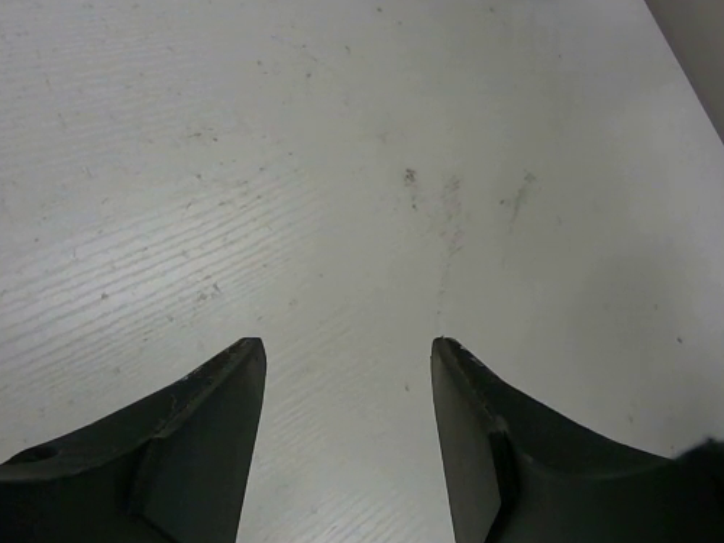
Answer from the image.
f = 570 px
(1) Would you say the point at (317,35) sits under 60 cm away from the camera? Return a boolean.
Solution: True
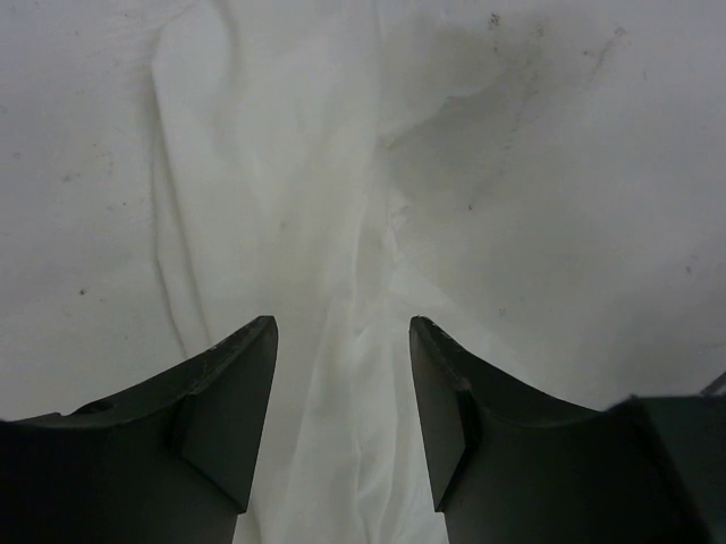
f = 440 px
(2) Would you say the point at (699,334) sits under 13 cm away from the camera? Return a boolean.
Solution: False
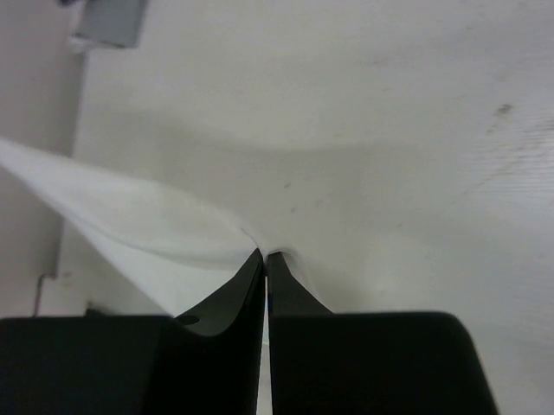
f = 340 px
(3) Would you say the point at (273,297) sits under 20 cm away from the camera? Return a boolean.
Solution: True
